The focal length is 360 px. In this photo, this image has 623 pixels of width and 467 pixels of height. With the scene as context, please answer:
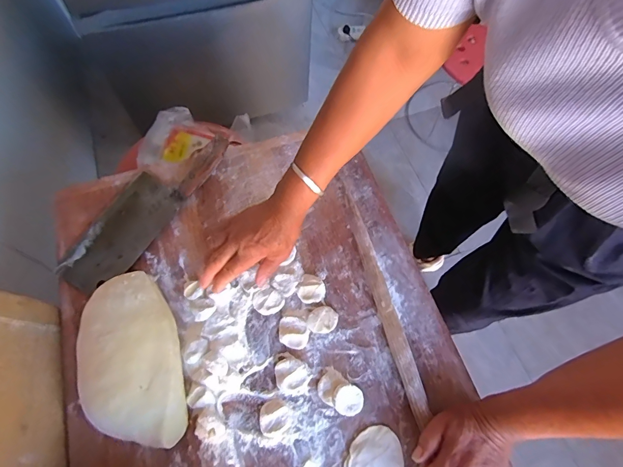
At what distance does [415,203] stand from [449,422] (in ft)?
2.99

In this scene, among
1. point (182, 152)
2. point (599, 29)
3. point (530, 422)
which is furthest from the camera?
point (182, 152)

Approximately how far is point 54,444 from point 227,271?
269 millimetres

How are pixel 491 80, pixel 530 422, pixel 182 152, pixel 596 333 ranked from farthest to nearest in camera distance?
pixel 596 333, pixel 182 152, pixel 530 422, pixel 491 80

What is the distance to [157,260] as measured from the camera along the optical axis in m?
0.52

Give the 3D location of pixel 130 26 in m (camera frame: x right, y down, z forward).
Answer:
(-0.454, -0.519, 0.910)

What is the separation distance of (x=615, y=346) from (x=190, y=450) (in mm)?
448

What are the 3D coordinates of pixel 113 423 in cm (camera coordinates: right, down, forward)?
(-22.1, 21.2, 40.4)

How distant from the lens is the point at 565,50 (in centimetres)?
22.1

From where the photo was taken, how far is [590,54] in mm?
212

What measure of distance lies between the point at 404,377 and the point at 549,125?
0.32 m

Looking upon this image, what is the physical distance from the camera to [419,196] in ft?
4.11

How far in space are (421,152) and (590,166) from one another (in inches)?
42.24

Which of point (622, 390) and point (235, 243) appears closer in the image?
point (622, 390)

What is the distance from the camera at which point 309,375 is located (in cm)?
45.9

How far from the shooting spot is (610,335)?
3.327 ft

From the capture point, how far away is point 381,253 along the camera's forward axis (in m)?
0.54

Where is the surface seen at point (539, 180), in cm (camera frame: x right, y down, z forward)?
(27.6, -6.4, 43.9)

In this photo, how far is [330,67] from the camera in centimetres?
150.3

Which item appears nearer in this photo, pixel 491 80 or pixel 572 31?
pixel 572 31

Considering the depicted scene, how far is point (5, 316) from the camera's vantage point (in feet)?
1.36

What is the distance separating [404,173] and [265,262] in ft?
3.06

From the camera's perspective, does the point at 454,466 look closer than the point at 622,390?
No
